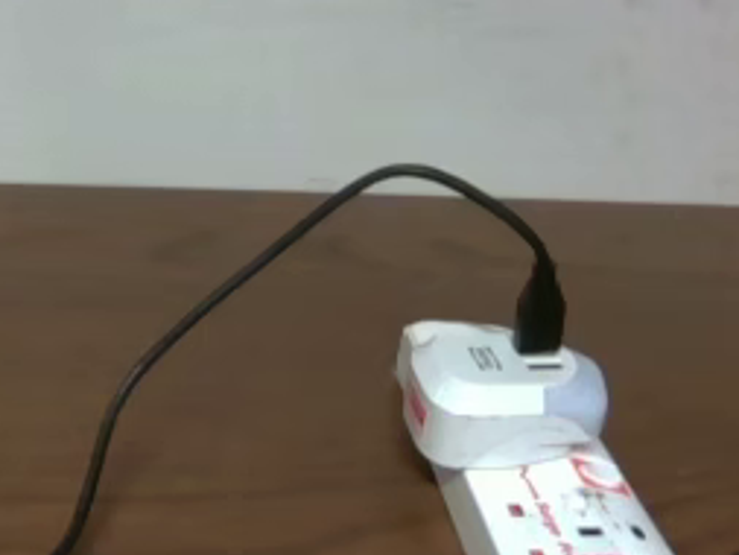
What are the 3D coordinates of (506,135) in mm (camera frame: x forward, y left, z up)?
(641, -85, 90)

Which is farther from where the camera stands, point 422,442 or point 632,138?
point 632,138

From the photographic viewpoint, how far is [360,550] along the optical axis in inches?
13.53

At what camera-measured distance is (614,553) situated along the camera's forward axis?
32.5 centimetres

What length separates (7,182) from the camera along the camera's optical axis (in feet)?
1.926

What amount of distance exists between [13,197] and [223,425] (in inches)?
10.32

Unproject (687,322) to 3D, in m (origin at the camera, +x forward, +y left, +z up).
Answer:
(0.537, -0.164, -0.025)

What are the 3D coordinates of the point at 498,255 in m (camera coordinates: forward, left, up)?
(0.582, -0.072, 0.012)

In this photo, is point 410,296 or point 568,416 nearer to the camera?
point 568,416

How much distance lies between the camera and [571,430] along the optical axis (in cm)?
36.2

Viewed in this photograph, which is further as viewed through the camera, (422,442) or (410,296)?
(410,296)

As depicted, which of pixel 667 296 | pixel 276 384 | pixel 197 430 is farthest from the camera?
pixel 667 296

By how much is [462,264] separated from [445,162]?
0.335 feet

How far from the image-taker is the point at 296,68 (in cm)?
59.3

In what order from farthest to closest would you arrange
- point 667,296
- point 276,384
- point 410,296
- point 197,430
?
point 667,296, point 410,296, point 276,384, point 197,430

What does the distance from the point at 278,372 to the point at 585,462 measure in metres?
0.145

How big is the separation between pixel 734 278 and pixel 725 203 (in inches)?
4.61

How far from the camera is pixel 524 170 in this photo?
65.5cm

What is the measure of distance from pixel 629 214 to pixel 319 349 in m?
0.288

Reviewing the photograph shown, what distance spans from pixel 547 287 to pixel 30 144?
36.1 centimetres

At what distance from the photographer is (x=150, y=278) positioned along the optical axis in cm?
50.1

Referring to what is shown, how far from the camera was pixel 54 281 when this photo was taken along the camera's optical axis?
0.484 metres

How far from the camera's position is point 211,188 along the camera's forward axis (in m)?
0.618
